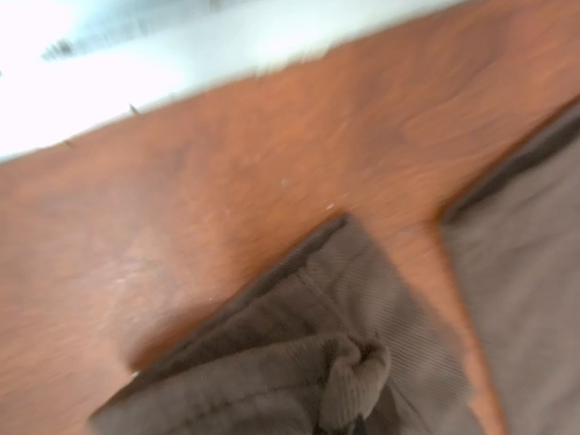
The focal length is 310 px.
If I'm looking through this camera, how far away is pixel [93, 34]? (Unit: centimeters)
11.6 cm or so.
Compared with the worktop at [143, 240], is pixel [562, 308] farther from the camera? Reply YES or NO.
YES
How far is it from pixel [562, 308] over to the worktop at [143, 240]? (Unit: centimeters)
Somewhere around 18.3 cm.
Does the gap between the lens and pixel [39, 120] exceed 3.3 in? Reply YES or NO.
YES
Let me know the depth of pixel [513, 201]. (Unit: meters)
Pixel [513, 201] sits about 0.118 m away.
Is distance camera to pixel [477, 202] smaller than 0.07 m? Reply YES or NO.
NO
